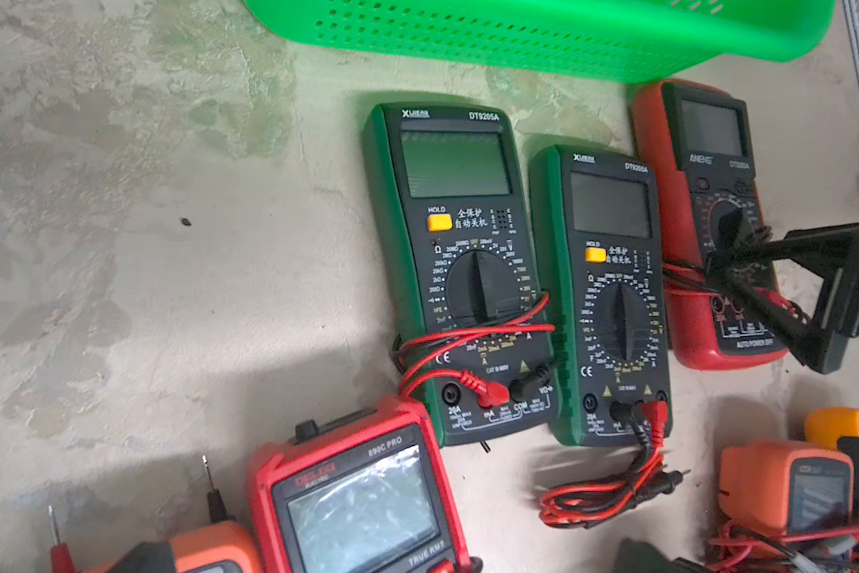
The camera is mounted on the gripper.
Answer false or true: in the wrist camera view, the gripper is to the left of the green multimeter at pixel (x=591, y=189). True.
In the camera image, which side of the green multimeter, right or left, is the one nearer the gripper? Left.
